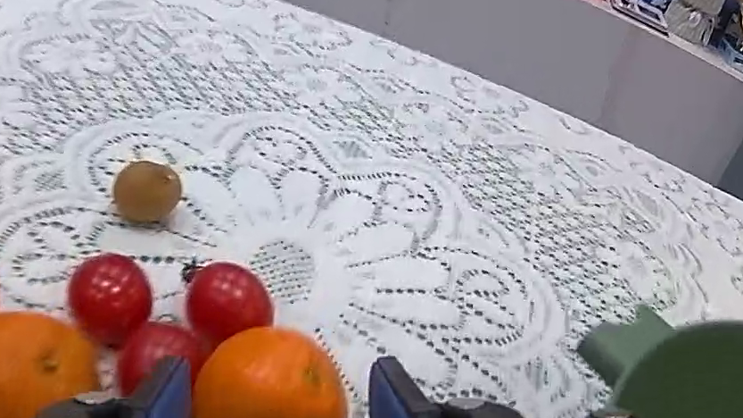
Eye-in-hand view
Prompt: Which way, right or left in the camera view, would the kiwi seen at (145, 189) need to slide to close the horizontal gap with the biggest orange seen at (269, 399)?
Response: Right.

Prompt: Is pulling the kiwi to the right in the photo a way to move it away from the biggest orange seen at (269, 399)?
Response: No.

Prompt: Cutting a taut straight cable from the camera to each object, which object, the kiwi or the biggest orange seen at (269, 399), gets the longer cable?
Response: The kiwi.

